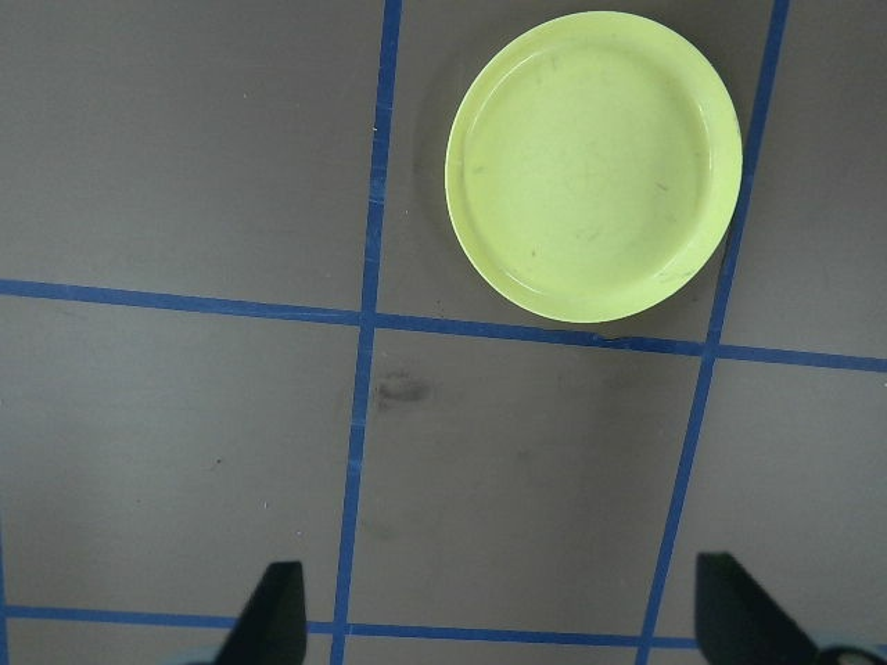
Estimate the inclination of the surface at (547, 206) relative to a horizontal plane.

approximately 1 degree

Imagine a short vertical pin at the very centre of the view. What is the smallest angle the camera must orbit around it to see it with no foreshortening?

approximately 75 degrees

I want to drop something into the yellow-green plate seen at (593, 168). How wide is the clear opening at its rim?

approximately 17.3 centimeters

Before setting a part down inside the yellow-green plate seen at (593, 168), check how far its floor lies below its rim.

approximately 1.2 centimeters

